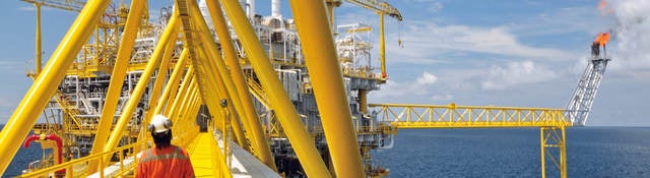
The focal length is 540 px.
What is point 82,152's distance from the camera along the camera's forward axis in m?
43.1

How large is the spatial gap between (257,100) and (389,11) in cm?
2661

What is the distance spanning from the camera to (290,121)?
8.02 metres

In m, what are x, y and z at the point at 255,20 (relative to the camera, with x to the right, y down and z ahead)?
(-5.48, -5.36, 42.62)

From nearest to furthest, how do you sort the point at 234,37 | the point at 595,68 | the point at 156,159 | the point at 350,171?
the point at 156,159, the point at 350,171, the point at 234,37, the point at 595,68

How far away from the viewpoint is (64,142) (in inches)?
1674

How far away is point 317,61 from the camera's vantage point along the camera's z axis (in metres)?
6.05

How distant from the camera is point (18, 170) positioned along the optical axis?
70.6 meters

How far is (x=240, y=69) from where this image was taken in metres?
16.6

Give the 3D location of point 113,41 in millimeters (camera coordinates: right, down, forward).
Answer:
(-18994, -4282, 48531)

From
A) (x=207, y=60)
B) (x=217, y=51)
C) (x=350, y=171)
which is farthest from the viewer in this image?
(x=207, y=60)

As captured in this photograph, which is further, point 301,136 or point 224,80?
point 224,80

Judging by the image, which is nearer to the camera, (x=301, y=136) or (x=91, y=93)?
(x=301, y=136)

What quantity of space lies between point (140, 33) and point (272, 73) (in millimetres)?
41657

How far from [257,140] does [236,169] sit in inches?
107

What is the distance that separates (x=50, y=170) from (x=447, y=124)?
44.1 metres

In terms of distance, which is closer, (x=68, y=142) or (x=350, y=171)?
(x=350, y=171)

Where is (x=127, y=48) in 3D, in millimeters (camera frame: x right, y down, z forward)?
(-4832, -994, 13234)

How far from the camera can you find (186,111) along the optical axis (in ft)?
108

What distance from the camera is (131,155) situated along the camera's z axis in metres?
19.2

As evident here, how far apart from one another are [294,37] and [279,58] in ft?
11.4

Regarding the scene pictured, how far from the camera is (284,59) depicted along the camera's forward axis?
40000mm

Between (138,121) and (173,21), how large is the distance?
90.6ft
